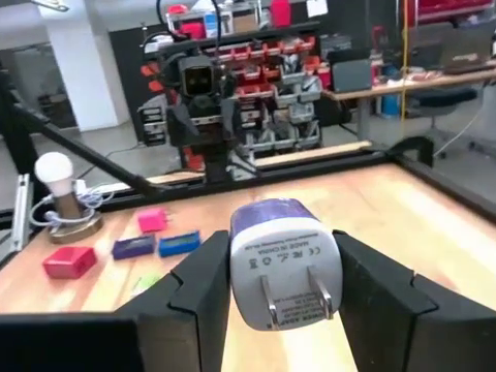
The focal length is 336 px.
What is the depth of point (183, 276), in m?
0.073
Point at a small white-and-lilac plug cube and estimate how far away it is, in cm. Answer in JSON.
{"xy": [282, 262], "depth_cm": 8.7}
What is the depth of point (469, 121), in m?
3.088
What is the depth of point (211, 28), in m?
2.204
